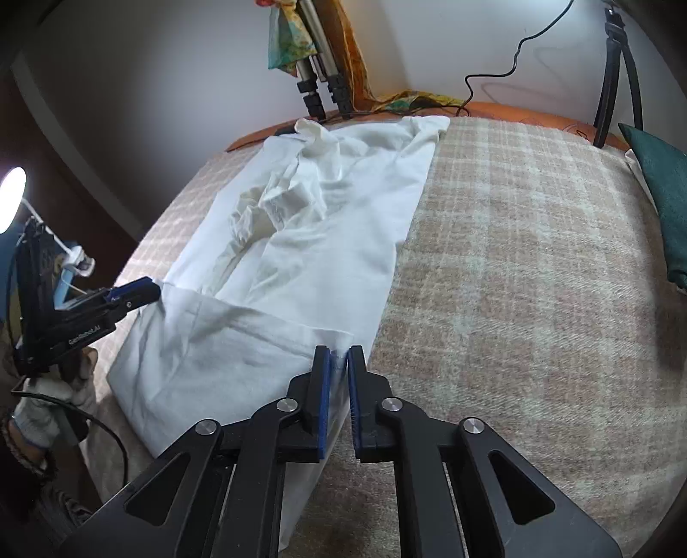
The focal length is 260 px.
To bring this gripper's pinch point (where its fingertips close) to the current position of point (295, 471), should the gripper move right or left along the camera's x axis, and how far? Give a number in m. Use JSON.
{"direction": "left", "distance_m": 0.021}

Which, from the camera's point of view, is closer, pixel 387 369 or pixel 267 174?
pixel 387 369

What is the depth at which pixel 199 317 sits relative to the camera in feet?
0.554

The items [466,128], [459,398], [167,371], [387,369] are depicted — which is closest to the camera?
[459,398]

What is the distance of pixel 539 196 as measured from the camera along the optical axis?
5.64 inches

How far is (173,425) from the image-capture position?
12.6 centimetres

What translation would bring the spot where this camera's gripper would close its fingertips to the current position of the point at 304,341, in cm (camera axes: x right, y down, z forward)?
(-1.8, -0.7, 0.2)

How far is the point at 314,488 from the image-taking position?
3.93 inches

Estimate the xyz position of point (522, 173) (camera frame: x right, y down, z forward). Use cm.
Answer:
(15.2, -9.2, 16.2)

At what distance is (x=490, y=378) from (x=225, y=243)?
224 millimetres

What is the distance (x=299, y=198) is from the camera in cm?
18.5

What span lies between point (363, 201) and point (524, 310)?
5.19 inches

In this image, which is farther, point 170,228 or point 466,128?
point 170,228

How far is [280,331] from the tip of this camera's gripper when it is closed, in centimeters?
3.6

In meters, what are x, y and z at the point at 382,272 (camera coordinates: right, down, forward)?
(0.026, -0.007, 0.147)

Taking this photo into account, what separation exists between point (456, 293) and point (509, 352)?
43 mm

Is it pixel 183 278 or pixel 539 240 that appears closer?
pixel 539 240

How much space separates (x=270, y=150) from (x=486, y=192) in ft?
0.901

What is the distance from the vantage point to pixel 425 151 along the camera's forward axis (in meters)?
0.203

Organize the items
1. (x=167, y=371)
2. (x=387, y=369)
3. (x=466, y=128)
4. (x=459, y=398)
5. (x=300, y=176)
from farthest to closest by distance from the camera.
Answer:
1. (x=466, y=128)
2. (x=300, y=176)
3. (x=167, y=371)
4. (x=387, y=369)
5. (x=459, y=398)

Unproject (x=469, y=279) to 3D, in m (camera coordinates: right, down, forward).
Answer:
(0.073, -0.003, 0.132)

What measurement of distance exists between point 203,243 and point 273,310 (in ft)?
0.465

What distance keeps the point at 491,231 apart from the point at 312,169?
156 millimetres

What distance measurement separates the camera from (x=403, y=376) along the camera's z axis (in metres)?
0.118

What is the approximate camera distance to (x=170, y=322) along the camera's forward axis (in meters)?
0.182

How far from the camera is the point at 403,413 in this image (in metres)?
0.071

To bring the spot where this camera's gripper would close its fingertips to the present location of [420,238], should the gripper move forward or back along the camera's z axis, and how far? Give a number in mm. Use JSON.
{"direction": "forward", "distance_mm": 31}
